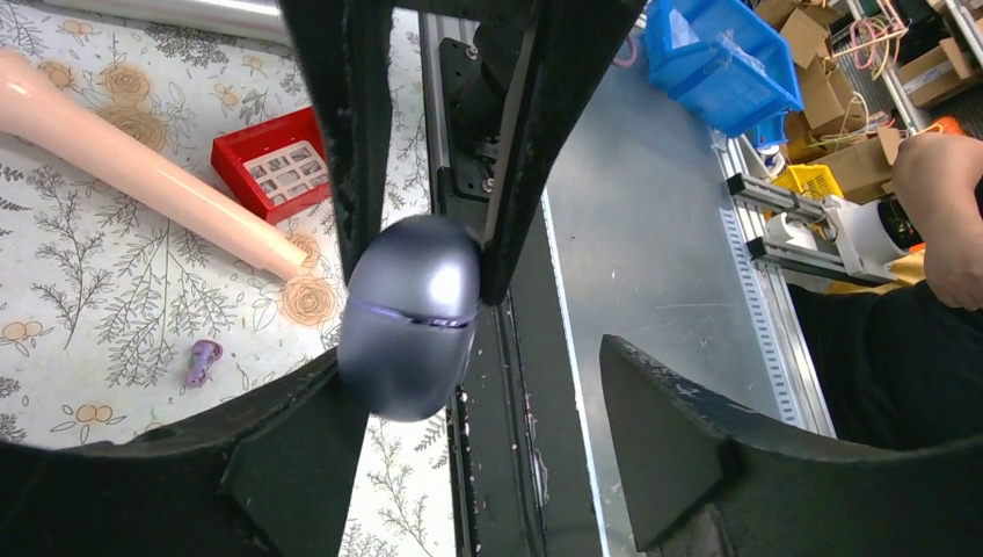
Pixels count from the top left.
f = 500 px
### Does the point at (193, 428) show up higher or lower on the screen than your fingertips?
Lower.

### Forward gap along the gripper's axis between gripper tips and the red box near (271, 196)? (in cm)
22.0 centimeters.

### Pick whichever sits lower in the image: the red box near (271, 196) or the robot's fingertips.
The robot's fingertips.

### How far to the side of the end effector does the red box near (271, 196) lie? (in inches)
Left 6.8 inches.

